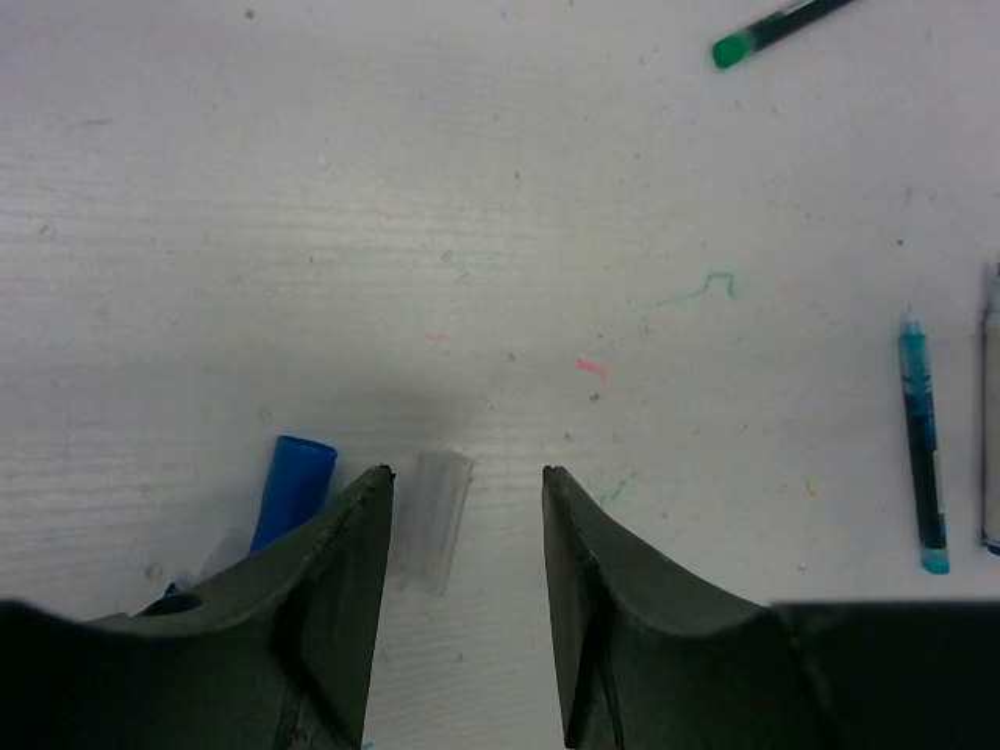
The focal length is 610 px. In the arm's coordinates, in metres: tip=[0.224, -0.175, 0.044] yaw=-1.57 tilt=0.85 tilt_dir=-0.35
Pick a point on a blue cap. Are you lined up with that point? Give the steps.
Blue cap: pixel (300, 472)
Where the gripper would land if lowered straight down: (436, 455)
Gap right in the picture ≈ -0.039 m
Gap up in the picture ≈ 0.000 m
Picture right, in the arm's axes = (cos(yaw), sin(yaw)) = (cos(-1.57), sin(-1.57)) = (0.001, -1.000)
Picture up, in the arm's axes = (-sin(yaw), cos(yaw)) = (1.000, 0.001)
Move = gap right · picture right + gap up · picture up = -0.039 · (0.001, -1.000) + 0.000 · (1.000, 0.001) = (0.000, 0.039) m
New position = tip + move = (0.224, -0.175) + (0.000, 0.039) = (0.224, -0.136) m
Distance to move = √(0.000² + 0.039²) = 0.039 m
Lined up (within 0.02 m)? 0.039 ≥ 0.02, so no
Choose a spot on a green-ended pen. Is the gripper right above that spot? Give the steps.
Green-ended pen: pixel (766, 38)
Where the gripper would land if lowered straight down: (436, 455)
Gap right in the picture ≈ 0.115 m
Gap up in the picture ≈ 0.139 m
Picture right, in the arm's axes = (cos(yaw), sin(yaw)) = (cos(-1.57), sin(-1.57)) = (0.001, -1.000)
Picture up, in the arm's axes = (-sin(yaw), cos(yaw)) = (1.000, 0.001)
Move = gap right · picture right + gap up · picture up = 0.115 · (0.001, -1.000) + 0.139 · (1.000, 0.001) = (0.139, -0.115) m
New position = tip + move = (0.224, -0.175) + (0.139, -0.115) = (0.363, -0.290) m
Distance to move = √(0.139² + (-0.115)²) = 0.180 m
Lined up (within 0.02 m)? 0.180 ≥ 0.02, so no
